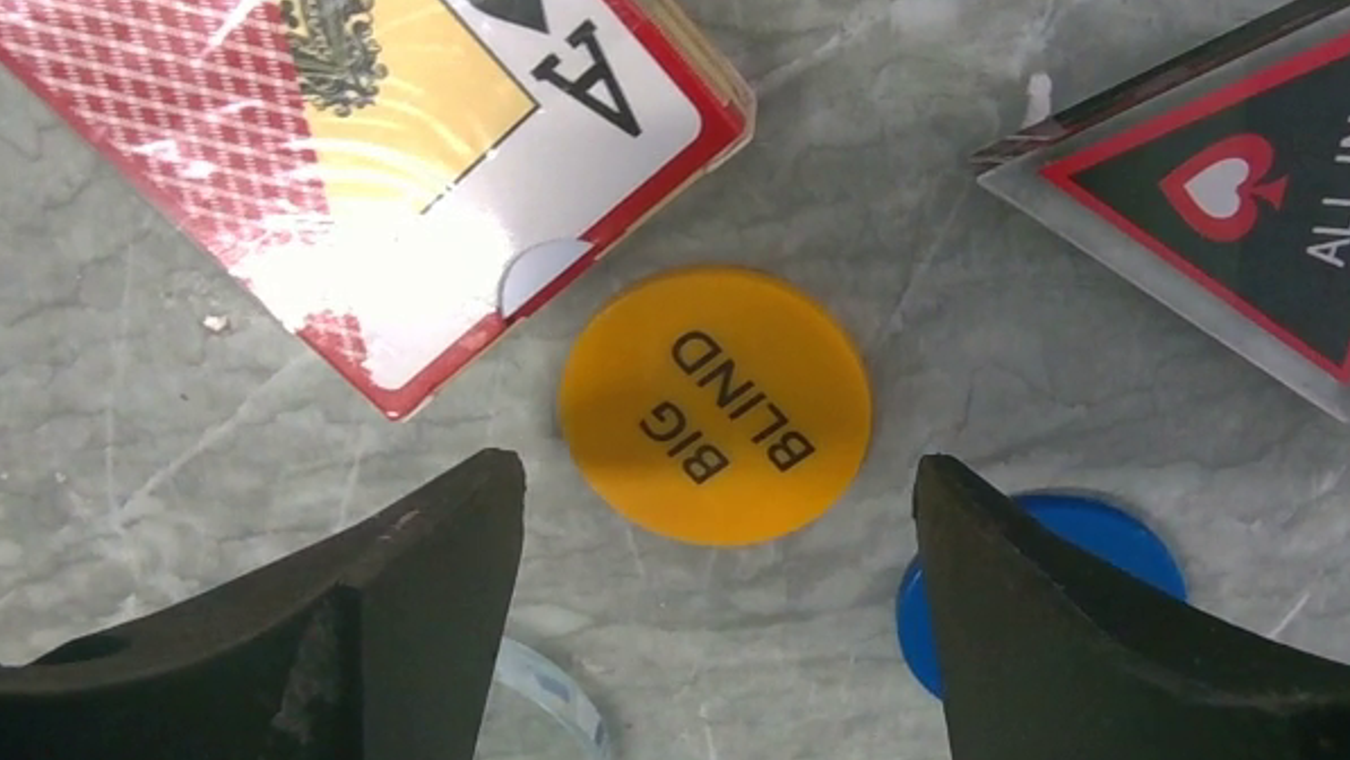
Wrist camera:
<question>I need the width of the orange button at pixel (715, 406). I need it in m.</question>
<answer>roughly 0.049 m</answer>
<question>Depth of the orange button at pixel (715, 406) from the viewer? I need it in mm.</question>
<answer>I'd estimate 152 mm.</answer>
